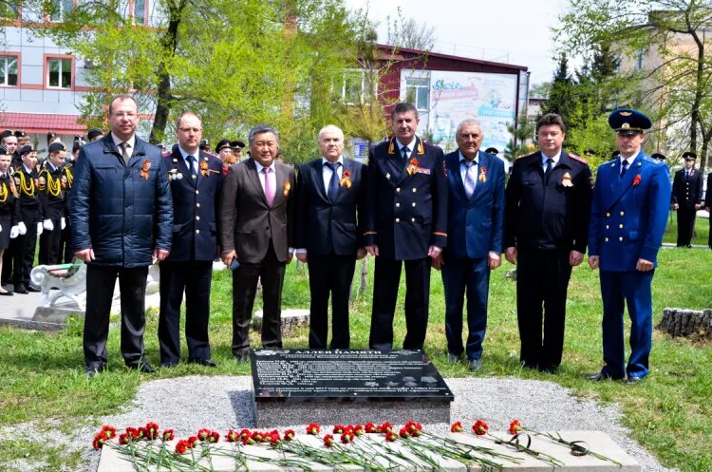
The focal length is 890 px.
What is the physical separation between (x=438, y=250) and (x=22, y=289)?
8.06m

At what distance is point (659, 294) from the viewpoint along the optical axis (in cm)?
1325

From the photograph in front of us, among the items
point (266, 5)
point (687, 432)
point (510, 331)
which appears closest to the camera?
point (687, 432)

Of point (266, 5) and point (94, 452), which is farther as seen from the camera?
point (266, 5)

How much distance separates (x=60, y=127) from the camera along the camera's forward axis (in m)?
39.4

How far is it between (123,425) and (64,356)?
2352 mm

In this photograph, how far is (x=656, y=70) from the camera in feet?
89.7

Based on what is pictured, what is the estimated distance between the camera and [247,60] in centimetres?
1901

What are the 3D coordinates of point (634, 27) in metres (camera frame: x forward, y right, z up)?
(26.84, 8.37, 6.28)

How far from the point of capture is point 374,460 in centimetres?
530

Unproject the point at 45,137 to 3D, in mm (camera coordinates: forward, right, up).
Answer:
(40942, -14295, 4540)

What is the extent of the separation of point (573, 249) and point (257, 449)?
3.59 meters

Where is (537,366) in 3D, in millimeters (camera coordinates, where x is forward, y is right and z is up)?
(7936, 1617, -1157)

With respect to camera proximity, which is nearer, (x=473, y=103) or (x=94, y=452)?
(x=94, y=452)

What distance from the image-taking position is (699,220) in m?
32.4

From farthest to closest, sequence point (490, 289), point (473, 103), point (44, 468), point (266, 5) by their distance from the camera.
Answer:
1. point (473, 103)
2. point (266, 5)
3. point (490, 289)
4. point (44, 468)

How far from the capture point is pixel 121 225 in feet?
23.2

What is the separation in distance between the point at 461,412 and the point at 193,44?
16.3 meters

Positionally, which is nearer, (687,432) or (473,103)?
(687,432)

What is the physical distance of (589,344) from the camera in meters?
9.38

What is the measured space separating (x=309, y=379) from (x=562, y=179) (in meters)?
2.92

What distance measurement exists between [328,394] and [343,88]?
63.5ft

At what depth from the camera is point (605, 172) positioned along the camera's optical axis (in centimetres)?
756
